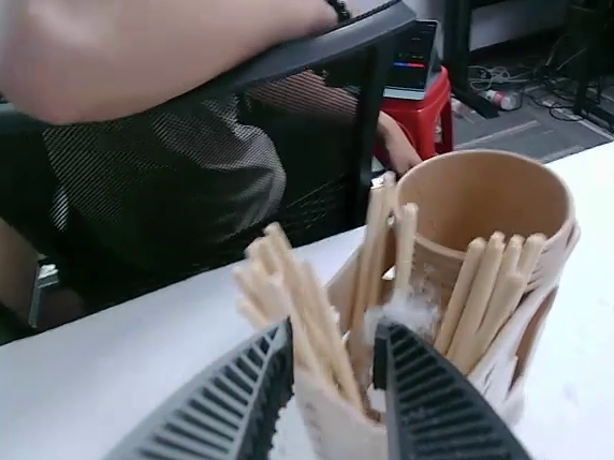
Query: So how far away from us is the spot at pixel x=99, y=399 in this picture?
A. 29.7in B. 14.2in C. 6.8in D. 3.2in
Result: B
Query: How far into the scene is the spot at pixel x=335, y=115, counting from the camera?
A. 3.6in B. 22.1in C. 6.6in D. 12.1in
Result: B
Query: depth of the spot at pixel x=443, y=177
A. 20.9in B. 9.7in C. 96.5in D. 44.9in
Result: B
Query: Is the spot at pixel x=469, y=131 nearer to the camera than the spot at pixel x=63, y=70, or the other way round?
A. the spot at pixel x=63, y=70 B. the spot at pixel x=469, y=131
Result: A
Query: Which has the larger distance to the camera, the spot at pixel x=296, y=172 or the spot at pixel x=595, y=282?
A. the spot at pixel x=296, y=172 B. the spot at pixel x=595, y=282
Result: A
